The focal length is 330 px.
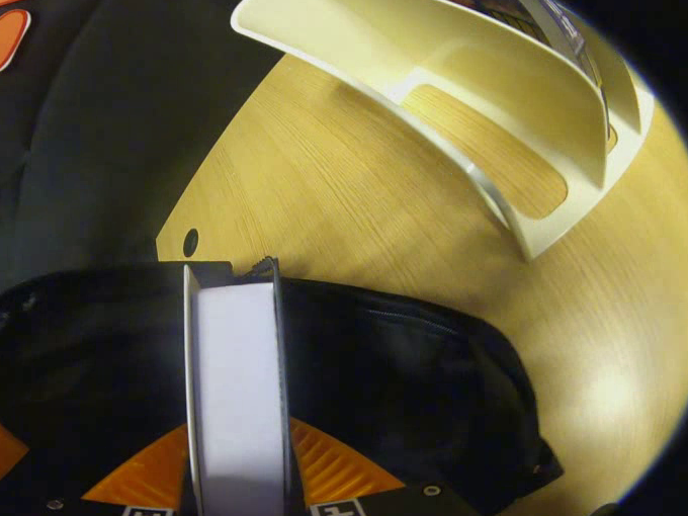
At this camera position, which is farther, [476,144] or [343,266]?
[343,266]

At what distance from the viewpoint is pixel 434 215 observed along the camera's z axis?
280 mm

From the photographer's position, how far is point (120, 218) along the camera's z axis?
1.747 ft

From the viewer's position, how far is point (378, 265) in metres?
0.306

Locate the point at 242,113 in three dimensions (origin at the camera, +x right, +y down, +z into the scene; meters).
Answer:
(-0.153, -0.289, 0.495)

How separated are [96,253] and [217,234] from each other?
1.154 ft

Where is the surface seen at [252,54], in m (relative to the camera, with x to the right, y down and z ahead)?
(-0.105, -0.373, 0.409)

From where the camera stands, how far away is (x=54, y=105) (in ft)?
0.881

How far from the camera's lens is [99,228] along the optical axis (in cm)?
51.4

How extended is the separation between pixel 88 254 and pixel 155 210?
0.205 metres

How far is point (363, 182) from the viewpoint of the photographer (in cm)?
33.1

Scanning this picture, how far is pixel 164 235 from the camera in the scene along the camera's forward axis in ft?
2.035

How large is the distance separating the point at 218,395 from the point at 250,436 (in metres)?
0.022

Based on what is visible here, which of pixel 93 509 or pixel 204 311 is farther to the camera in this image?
pixel 204 311

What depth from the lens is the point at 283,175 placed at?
40.8 centimetres

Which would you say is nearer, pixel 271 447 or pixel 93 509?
pixel 93 509

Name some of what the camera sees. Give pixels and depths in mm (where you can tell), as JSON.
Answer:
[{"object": "open schoolbag", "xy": [408, 369]}, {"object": "bookshelf", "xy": [488, 86]}, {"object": "table", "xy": [347, 187], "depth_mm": 343}, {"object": "white book", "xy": [236, 400], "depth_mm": 102}]

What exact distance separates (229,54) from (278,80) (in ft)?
0.303
